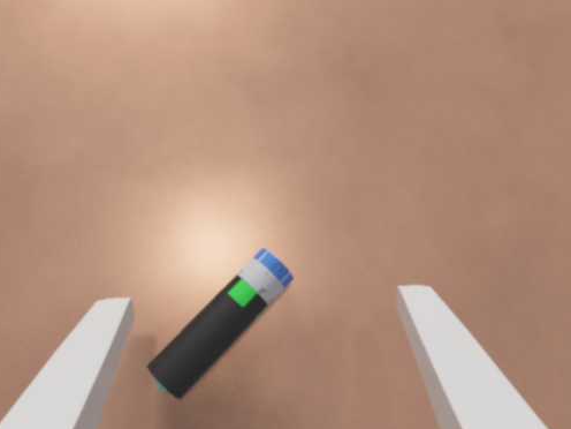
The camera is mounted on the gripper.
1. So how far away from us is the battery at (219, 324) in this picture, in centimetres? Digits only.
15.4
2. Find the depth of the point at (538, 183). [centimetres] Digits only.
19.3
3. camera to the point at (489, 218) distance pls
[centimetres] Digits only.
18.8
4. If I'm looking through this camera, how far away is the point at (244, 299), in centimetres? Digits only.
15.6
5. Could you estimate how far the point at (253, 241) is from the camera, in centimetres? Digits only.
17.5
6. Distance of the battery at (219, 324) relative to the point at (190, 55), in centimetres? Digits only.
9.8
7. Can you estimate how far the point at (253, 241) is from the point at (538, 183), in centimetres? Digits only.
11.1
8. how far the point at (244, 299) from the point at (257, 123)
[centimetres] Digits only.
6.5
